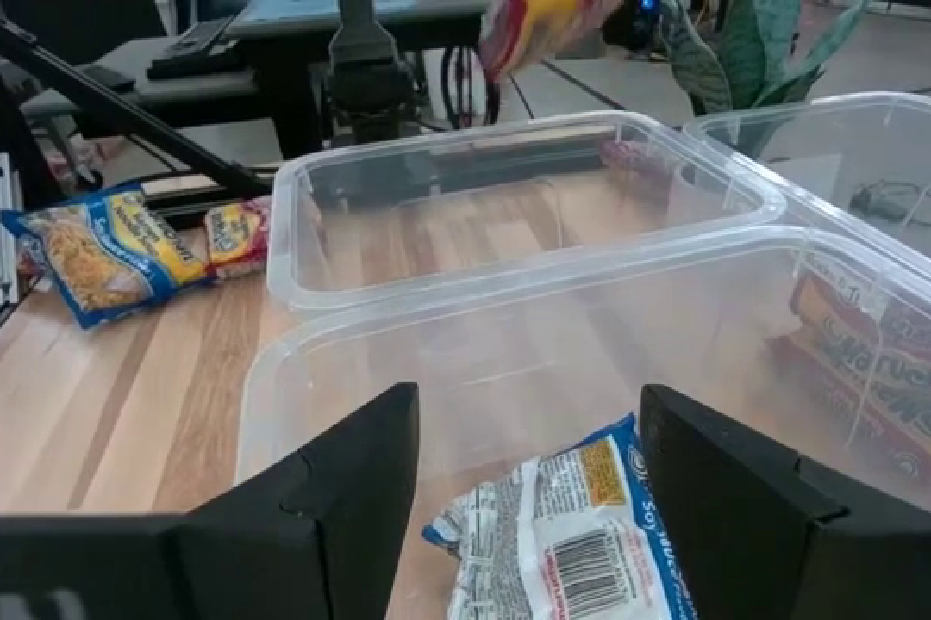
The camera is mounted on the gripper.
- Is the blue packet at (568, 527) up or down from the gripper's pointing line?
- down
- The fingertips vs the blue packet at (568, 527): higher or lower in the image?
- higher
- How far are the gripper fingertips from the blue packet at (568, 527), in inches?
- 5.3 inches
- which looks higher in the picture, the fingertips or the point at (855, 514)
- the fingertips
